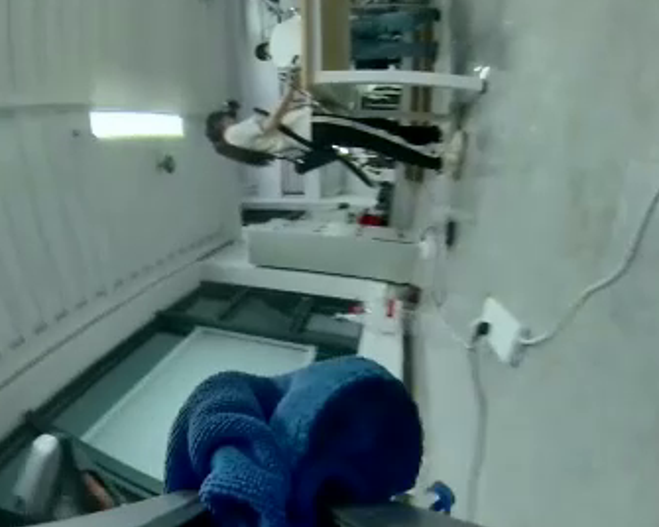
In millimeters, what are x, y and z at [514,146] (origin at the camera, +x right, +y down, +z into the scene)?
(544, -363, 854)

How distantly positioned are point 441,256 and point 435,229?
439 millimetres

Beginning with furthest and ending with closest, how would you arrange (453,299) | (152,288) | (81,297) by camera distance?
(152,288), (81,297), (453,299)

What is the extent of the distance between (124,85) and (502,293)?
340.6 centimetres

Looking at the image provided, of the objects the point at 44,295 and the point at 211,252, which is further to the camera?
the point at 211,252

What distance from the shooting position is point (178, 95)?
125.19 inches

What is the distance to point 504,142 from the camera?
94.0cm

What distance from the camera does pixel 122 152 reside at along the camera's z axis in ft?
8.327

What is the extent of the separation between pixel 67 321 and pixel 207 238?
8.070 ft

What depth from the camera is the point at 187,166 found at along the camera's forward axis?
3.594 meters

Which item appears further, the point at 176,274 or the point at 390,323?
the point at 176,274

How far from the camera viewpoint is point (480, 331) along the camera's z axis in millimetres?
760

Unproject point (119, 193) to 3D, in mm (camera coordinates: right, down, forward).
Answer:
(-1996, -795, 2542)

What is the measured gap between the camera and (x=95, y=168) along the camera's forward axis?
224.0 centimetres

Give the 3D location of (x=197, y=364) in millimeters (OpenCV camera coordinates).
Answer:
(-1097, 818, 2217)

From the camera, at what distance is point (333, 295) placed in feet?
10.900

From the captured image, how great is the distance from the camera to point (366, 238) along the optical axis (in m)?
3.089

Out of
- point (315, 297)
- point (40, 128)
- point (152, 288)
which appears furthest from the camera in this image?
point (315, 297)

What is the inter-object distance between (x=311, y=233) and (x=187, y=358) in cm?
178.4

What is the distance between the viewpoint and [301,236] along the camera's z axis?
10.482 ft

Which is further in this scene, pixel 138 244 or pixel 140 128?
pixel 138 244

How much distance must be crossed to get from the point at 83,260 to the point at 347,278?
260.4cm

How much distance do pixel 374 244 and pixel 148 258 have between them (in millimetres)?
2458
